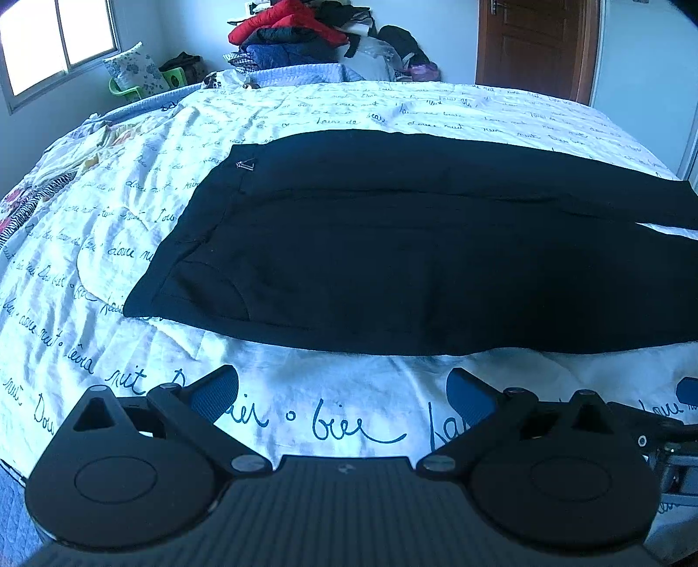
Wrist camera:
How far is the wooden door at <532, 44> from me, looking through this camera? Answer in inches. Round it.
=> 60
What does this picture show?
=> It shows a dark garment spread out on a bed with a white, script-printed sheet, seen from above a black two-fingered gripper.
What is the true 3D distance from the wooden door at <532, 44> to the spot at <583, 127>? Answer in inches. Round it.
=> 75
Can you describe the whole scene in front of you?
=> A dark garment is laid out on a bed covered with a white sheet printed with cursive writing, and my black gripper is at the bottom of the view. Behind the bed there is a pile of clothes, including something red, near a pale wall. A window is at the upper left and a brown door is at the upper right.
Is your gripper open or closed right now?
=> It's open.
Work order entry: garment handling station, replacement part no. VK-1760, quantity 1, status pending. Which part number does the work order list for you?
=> VK-1760
